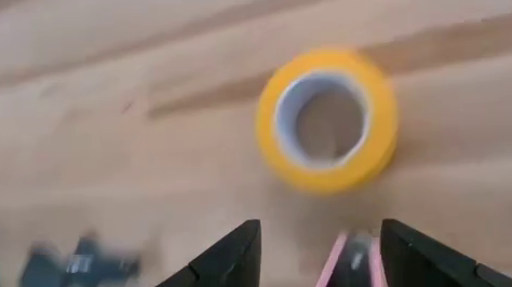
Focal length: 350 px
Should the camera swing right or left to carry the pink staple remover located at (352, 275) away from the centre of the view?
A) right B) left
B

Suppose the image is cut down the middle and the two halves trade places. Would the pink staple remover located at (352, 275) then sit in the left-hand half?
A) no B) yes
B

